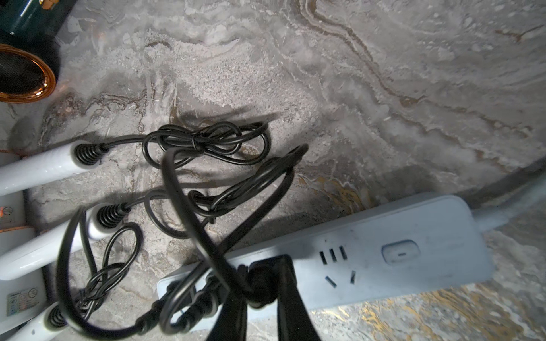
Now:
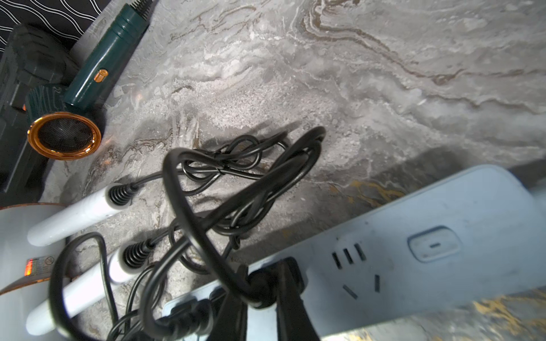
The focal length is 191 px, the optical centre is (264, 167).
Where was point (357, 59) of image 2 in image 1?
[343, 62]
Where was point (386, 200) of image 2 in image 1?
[342, 197]
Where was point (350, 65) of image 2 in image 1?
[336, 65]
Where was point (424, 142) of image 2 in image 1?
[380, 154]
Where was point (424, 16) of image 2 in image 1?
[409, 33]
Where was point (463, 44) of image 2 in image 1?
[431, 72]
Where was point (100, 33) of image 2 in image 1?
out of view
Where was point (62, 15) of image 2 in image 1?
out of view
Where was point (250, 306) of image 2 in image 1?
on the gripper
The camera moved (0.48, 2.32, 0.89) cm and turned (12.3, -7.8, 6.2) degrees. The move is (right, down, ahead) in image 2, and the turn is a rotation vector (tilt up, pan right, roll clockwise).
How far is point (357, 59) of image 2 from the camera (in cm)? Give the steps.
In image 1: (343, 62)
Lens distortion: small, but non-square pixels can throw off triangulation
Depth ≈ 13.8 cm
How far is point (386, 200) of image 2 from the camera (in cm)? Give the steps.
In image 1: (342, 197)
Lens distortion: small
Corrected for the turn = (342, 197) rotated by (-12.3, 7.8, -6.2) degrees = (386, 234)
Parallax in y = 234 - 200 = 34 px
Pixels from centre = 234 - 167 = 67 px
Depth = (focal length × move down - pixels from centre × move ahead) / parallax = (191 × 2.32 - 67 × 0.89) / 34 = (443.12 - 59.63) / 34 = 383.49 / 34 = 11.3 cm
